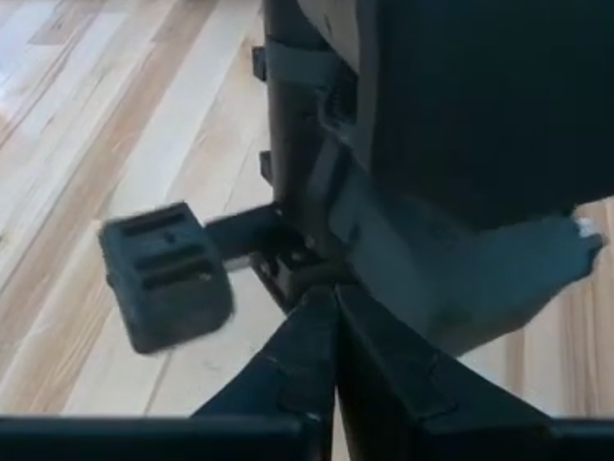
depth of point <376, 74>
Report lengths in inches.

3in

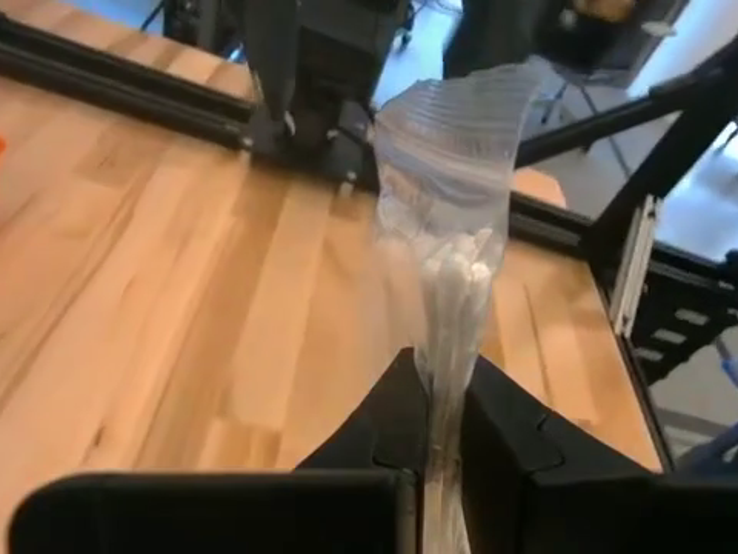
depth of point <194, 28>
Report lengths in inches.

77in

